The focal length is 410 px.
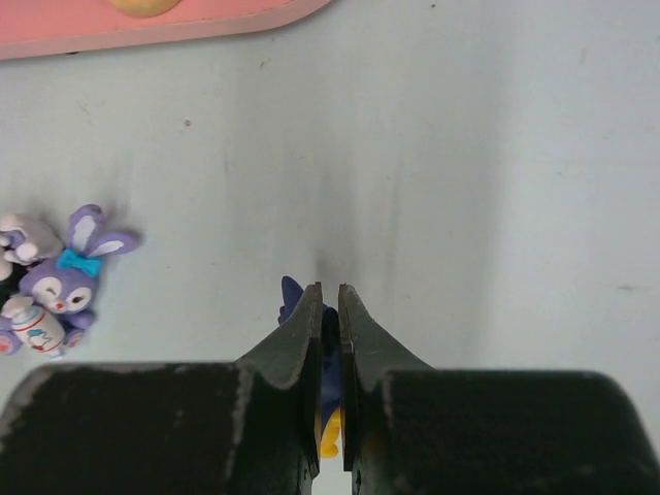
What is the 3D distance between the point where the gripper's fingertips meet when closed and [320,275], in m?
0.082

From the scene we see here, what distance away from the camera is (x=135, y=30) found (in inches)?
8.61

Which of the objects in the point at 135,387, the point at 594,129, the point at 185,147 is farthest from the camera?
the point at 185,147

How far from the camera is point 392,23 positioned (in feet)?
0.749

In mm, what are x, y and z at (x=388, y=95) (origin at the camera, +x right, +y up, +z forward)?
(30, 88, 228)

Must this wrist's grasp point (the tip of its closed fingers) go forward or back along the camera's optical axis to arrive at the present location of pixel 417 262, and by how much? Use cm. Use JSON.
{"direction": "forward", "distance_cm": 7.6}

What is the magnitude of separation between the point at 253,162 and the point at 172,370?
21.5 cm

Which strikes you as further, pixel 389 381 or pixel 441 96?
pixel 441 96

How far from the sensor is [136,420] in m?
0.032

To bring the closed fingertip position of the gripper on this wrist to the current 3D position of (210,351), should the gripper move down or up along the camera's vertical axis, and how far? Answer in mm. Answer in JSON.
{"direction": "down", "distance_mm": 43}

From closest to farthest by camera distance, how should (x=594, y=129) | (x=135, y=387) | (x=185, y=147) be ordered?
(x=135, y=387) → (x=594, y=129) → (x=185, y=147)

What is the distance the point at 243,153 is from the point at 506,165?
0.490 ft

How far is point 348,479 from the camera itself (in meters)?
0.074

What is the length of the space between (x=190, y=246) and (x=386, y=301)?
0.120 metres

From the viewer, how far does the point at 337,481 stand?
0.228 meters

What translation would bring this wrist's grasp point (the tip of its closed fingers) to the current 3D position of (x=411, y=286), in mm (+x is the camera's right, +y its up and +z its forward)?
(44, -3, 76)

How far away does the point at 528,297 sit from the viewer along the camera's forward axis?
21.8cm

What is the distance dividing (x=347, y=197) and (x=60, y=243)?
0.577 ft

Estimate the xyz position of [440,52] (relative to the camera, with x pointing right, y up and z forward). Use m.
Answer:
(0.060, 0.112, 0.225)

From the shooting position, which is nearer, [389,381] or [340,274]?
[389,381]

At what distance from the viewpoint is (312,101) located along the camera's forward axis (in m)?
0.233

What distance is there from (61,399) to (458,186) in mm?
216

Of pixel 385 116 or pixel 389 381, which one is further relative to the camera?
pixel 385 116

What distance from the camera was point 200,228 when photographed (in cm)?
24.0

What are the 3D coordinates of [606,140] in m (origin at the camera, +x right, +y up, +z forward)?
(0.146, 0.059, 0.214)

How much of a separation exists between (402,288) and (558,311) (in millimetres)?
84

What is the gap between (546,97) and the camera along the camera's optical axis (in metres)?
0.218
